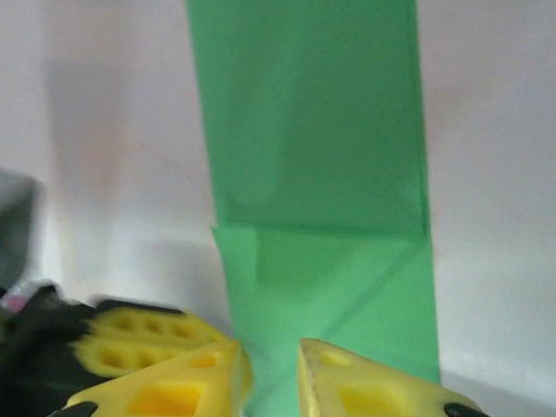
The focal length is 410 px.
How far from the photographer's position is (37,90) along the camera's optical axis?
1.158 ft

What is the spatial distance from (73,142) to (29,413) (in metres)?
0.230

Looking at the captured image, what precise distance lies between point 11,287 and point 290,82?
124 mm

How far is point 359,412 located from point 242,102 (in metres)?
0.125

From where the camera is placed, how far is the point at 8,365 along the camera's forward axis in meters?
0.129

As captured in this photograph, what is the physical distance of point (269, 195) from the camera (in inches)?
6.37

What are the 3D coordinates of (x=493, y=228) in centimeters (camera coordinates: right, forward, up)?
(5.5, 10.5, -0.5)

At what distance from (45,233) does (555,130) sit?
444mm

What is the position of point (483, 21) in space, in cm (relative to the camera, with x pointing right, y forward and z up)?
(4.9, 9.9, 4.5)

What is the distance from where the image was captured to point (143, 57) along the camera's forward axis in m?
0.214

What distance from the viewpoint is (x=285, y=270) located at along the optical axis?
0.162m

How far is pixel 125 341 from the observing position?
0.147m

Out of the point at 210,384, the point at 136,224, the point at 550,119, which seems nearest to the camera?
the point at 210,384

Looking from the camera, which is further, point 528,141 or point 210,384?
point 528,141

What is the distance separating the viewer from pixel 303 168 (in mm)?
147

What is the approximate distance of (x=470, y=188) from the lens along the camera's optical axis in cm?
10.7

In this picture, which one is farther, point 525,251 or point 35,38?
point 35,38

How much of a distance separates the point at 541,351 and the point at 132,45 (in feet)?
0.744

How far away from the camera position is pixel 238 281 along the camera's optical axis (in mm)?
186

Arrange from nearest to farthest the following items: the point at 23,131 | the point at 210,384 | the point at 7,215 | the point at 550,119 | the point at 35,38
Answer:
the point at 210,384 < the point at 550,119 < the point at 7,215 < the point at 35,38 < the point at 23,131

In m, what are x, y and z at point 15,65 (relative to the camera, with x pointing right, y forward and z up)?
(-0.260, 0.390, 0.142)
